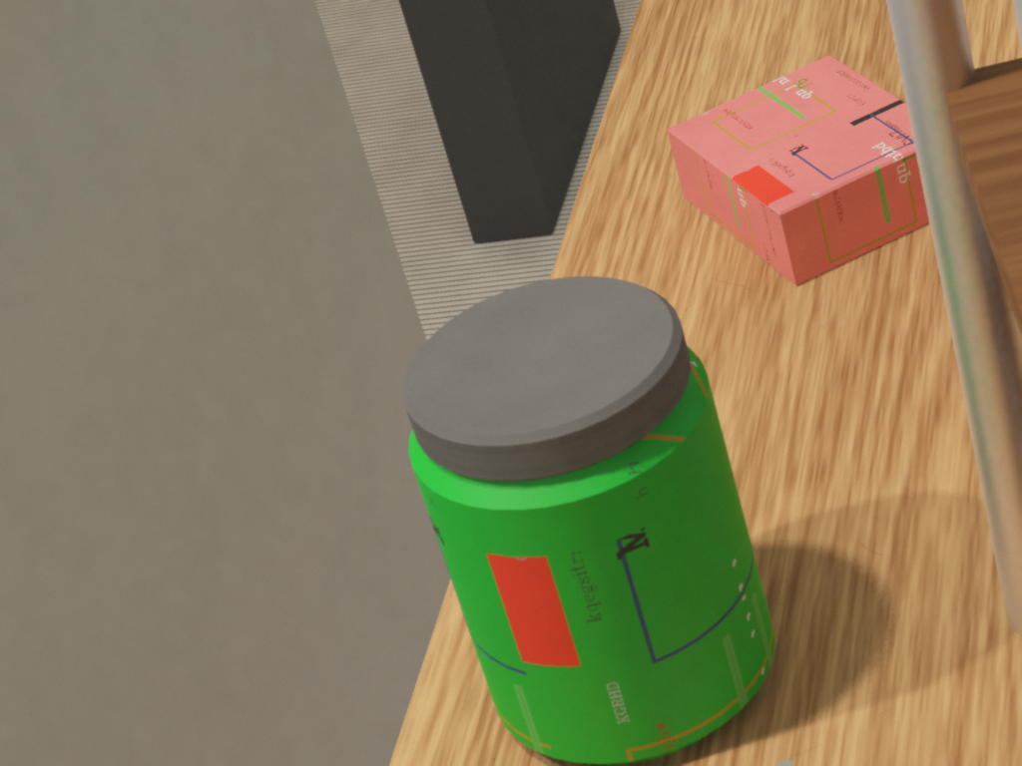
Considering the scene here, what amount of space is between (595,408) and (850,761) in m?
0.124

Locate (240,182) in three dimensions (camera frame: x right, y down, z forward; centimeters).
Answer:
(-15.1, -11.2, 142.3)

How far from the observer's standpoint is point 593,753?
0.699m

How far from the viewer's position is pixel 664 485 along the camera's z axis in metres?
0.659

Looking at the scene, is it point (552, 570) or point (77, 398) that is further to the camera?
point (77, 398)

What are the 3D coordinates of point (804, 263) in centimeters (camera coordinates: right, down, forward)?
(10.1, -4.1, 88.1)

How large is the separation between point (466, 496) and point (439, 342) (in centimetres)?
5.1

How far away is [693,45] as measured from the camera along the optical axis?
1.056 meters

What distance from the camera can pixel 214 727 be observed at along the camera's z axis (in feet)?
4.340

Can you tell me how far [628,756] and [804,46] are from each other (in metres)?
0.418

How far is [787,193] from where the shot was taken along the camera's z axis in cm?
87.7

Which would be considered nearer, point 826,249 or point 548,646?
point 548,646

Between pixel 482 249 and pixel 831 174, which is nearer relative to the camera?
pixel 831 174

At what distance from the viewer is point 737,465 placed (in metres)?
0.808

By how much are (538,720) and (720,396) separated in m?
0.177

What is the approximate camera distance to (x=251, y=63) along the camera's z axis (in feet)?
4.771

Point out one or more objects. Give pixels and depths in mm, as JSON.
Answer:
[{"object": "jar", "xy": [589, 519], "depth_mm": 654}]

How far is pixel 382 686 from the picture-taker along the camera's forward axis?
1557 millimetres
